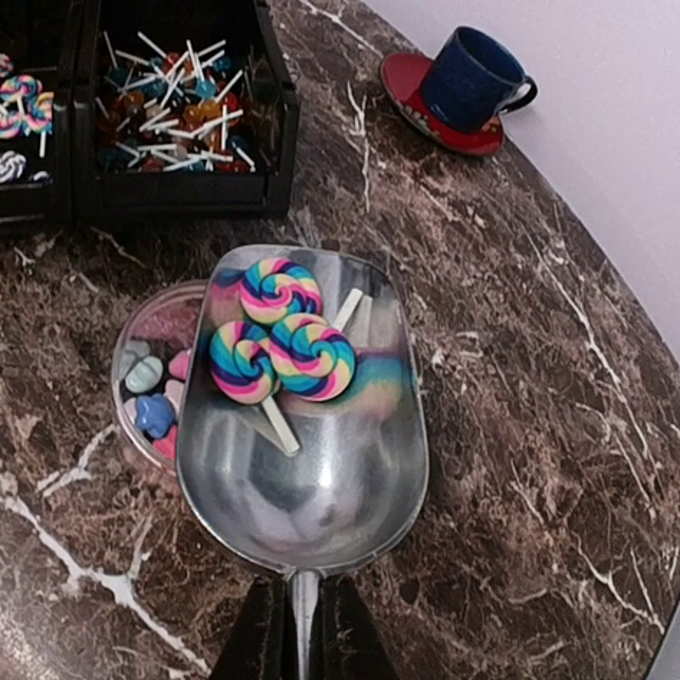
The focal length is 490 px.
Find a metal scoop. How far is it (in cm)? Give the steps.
Position in the image: (315, 513)
Opposite edges: (177, 453), (425, 484)
Size in the image = sqrt((425 - 177)^2 + (484 - 453)^2) = 250 px
Real size: about 5.9 cm
Depth = focal length * real size / size in the image = 490 * 5.9 / 250 = 11.6 cm
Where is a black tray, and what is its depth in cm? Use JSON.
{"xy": [107, 197], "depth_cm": 23.7}
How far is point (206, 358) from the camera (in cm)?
13.0
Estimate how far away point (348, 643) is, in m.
0.067
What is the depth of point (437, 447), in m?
0.332
